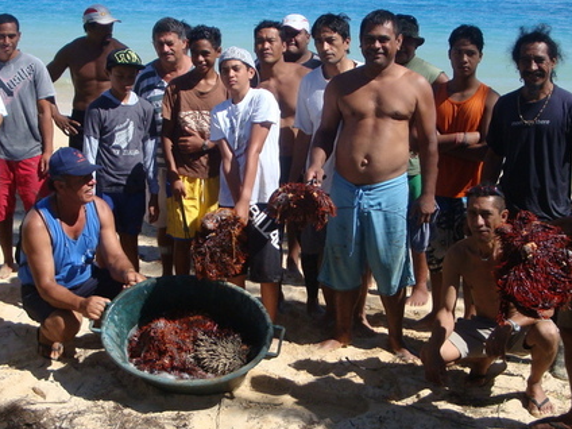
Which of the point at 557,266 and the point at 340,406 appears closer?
the point at 557,266

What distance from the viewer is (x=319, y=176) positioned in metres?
4.58

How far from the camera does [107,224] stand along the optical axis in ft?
14.5

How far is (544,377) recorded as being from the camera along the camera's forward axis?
14.5ft

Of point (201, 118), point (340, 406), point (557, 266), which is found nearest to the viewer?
point (557, 266)

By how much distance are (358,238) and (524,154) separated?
1106 millimetres

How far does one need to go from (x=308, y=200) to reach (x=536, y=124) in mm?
1409

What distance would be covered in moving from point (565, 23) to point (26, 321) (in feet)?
118

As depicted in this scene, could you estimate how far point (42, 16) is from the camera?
3602 centimetres

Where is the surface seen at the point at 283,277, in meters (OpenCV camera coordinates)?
(-0.02, 0.52, 6.10)

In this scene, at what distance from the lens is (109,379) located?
4259mm

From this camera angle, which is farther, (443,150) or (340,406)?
(443,150)

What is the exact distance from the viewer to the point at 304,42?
6075 millimetres

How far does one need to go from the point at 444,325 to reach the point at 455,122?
1.71m

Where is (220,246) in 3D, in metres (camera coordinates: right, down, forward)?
(-0.40, 0.19, 4.43)

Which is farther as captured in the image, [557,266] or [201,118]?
[201,118]

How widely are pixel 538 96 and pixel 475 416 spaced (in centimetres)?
189

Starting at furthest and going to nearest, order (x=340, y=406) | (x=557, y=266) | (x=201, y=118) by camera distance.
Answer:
(x=201, y=118) → (x=340, y=406) → (x=557, y=266)

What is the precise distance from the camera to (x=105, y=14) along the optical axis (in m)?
5.85

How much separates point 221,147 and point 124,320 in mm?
1309

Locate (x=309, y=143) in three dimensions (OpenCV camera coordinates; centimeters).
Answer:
(17, -51, 523)

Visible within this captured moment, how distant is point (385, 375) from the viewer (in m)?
4.40

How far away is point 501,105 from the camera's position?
4464 mm
